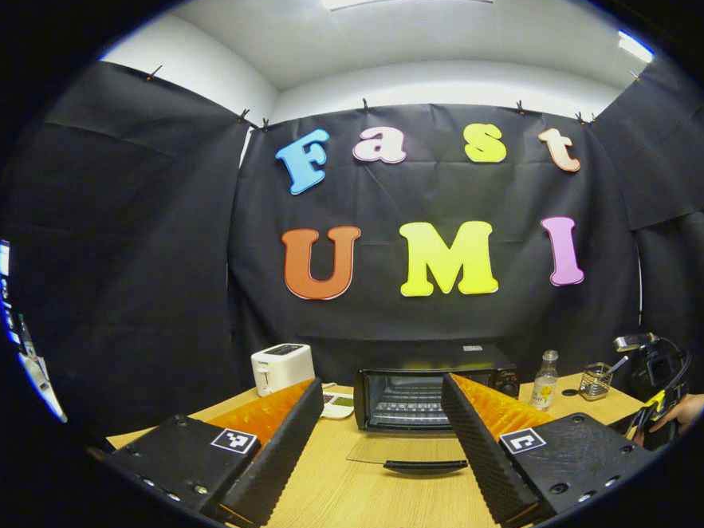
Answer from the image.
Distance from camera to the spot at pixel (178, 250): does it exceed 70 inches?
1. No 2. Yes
1.
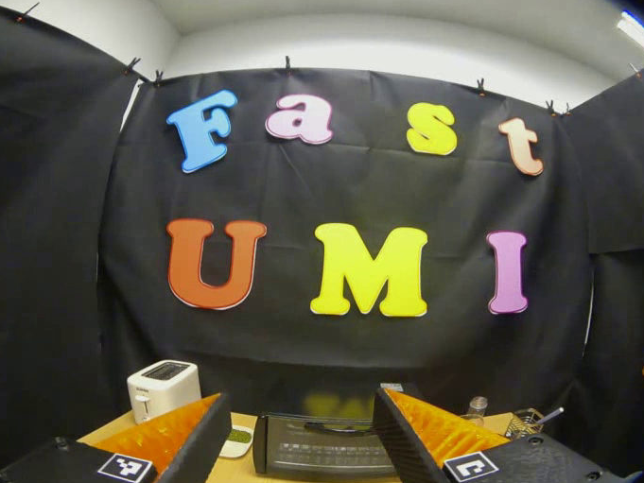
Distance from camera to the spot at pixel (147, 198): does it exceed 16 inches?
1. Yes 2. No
1.
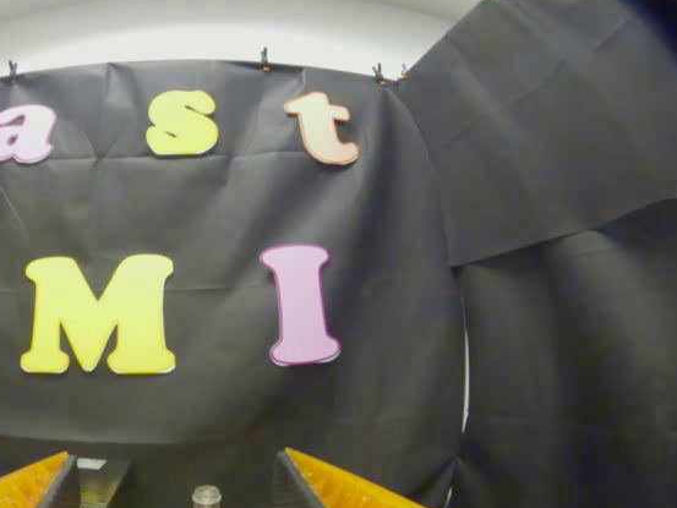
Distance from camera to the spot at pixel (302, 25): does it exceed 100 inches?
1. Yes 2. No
2.
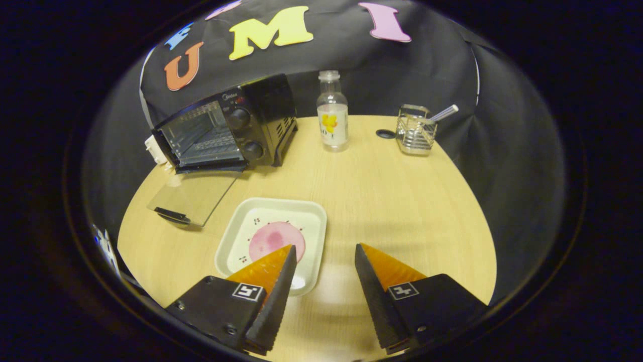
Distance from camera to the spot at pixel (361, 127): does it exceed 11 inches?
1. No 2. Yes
2.
